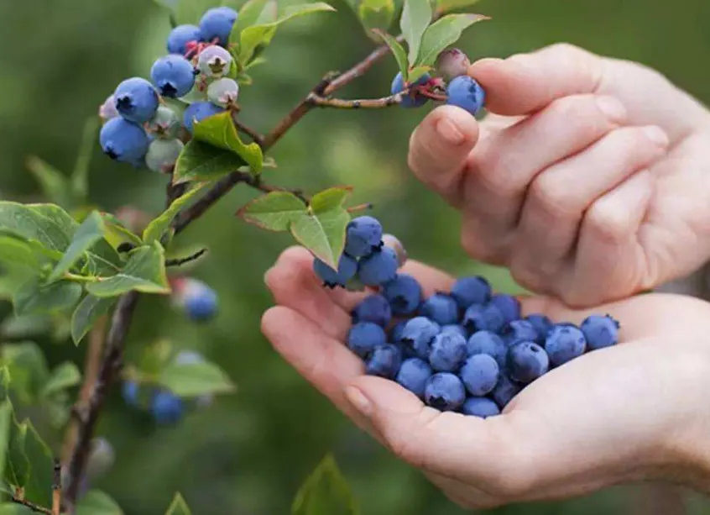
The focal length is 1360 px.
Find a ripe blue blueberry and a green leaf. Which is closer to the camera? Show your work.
Ripe blue blueberry: at (123, 140), depth: about 45.3 cm
Green leaf: at (136, 275), depth: about 40.0 cm
Compare the depths: 40.0 < 45.3
Closer to the camera: green leaf
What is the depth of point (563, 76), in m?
0.545
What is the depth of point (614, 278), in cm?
55.2
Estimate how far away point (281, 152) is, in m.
0.654
